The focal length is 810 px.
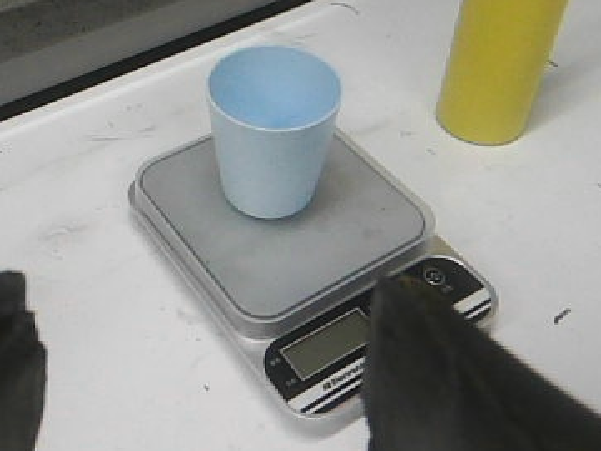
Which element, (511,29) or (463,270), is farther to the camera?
(511,29)

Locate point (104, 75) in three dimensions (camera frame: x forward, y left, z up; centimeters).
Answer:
(63.9, 15.8, 12.0)

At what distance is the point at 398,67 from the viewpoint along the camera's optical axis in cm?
65.9

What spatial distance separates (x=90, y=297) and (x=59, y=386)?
0.201ft

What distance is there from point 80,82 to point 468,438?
58.8 cm

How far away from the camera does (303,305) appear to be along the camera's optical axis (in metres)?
0.45

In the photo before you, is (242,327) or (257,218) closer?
(242,327)

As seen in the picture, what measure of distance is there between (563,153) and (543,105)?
54 millimetres

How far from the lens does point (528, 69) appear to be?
0.55 meters

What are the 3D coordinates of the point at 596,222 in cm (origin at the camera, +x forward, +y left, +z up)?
(55.8, -19.0, 0.4)

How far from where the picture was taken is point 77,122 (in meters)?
0.59

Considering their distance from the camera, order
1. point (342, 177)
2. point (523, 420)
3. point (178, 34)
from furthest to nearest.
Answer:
1. point (178, 34)
2. point (342, 177)
3. point (523, 420)

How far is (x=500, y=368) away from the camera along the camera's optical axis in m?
0.09

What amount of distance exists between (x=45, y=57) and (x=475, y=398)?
0.55 metres

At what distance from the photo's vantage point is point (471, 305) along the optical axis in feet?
1.57

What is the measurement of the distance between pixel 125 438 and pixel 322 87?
21.6cm

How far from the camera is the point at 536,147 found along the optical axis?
604mm

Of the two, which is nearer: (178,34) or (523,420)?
(523,420)

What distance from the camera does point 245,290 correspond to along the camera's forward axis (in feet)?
1.48

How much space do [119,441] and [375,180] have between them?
217 millimetres

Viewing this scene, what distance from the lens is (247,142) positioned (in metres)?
0.43

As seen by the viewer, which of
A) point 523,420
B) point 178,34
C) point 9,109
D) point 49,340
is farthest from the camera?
point 178,34

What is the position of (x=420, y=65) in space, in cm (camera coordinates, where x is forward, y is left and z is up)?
(66.2, -9.6, 12.9)
